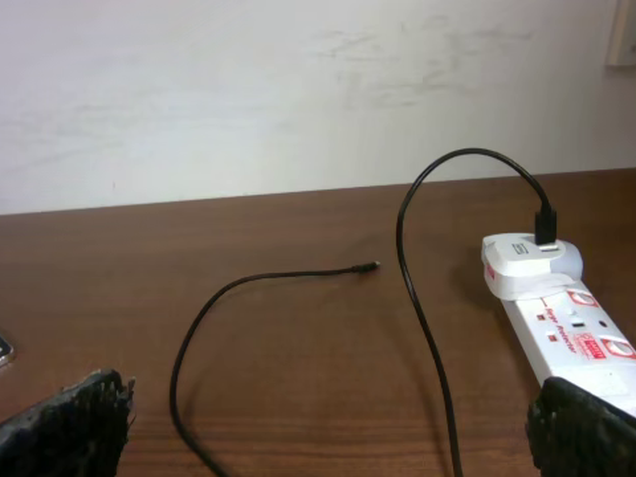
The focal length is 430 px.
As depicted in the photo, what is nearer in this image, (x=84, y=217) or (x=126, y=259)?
(x=126, y=259)

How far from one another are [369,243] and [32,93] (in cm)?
49.6

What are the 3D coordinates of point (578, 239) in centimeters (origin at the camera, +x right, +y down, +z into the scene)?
(27.7, 0.1, 44.4)

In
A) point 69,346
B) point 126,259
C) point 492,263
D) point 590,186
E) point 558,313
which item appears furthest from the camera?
point 590,186

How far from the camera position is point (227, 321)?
1.296 feet

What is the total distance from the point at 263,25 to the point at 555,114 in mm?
396

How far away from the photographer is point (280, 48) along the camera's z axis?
0.540 meters

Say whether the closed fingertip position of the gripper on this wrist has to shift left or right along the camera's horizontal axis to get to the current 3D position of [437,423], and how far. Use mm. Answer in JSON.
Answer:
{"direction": "right", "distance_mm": 75}

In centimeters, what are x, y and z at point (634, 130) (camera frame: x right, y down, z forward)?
(42.6, -14.5, 55.7)

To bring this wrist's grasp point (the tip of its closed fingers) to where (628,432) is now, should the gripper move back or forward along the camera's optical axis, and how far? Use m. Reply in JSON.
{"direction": "back", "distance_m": 0.030}

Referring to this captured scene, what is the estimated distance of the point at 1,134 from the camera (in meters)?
0.621

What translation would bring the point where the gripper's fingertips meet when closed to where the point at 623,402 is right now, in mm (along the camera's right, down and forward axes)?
(177, 62, 150)

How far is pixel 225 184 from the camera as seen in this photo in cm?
63.6

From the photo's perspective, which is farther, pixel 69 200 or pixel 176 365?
pixel 69 200

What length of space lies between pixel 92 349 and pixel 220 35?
1.281ft

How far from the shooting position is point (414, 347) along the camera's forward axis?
0.339 meters

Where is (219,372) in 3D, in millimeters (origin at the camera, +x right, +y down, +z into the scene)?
(-77, 105, 340)

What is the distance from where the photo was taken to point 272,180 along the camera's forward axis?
62.9 cm

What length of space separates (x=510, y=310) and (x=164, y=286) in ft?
1.101

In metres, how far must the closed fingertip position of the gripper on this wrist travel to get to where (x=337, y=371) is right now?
0.241

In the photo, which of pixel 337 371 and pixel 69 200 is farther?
pixel 69 200

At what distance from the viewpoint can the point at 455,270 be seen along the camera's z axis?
423 millimetres

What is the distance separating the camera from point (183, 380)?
33.7cm

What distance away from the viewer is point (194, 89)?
572mm

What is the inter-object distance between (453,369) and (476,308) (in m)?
0.077

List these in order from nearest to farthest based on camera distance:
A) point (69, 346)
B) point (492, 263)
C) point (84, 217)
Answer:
point (492, 263) → point (69, 346) → point (84, 217)

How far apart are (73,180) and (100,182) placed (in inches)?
1.57
